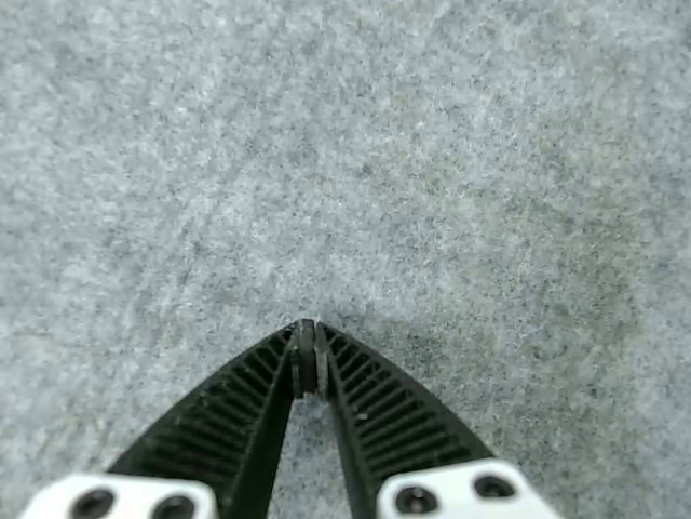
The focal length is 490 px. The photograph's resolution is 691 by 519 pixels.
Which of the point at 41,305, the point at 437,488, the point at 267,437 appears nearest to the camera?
the point at 437,488

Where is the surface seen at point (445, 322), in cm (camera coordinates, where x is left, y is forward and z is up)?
(-3.2, 13.8, -1.9)

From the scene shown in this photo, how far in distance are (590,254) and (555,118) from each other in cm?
4.1

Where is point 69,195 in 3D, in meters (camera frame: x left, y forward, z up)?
(0.075, 0.141, 0.017)

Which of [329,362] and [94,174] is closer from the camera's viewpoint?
[329,362]

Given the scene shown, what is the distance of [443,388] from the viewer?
0.14 metres

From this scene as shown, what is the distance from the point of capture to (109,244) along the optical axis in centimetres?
13.9

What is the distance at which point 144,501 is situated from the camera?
67 millimetres

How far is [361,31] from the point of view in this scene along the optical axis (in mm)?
144

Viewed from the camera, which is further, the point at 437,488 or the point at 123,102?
the point at 123,102

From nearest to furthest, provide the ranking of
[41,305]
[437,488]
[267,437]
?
[437,488] < [267,437] < [41,305]

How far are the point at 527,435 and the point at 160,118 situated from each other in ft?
0.45

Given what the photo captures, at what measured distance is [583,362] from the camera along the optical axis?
13.9 centimetres

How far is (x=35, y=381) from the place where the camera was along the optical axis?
13.3 centimetres

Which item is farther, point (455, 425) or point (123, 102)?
point (123, 102)

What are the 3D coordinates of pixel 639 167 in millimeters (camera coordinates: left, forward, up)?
(-90, 145, 26)

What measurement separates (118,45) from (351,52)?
0.226 feet

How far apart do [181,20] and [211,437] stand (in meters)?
0.12

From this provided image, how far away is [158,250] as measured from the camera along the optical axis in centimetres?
13.8

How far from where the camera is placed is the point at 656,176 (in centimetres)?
14.5

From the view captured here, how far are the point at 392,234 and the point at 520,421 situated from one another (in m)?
0.06

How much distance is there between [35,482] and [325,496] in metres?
0.08

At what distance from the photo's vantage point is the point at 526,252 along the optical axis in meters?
0.14
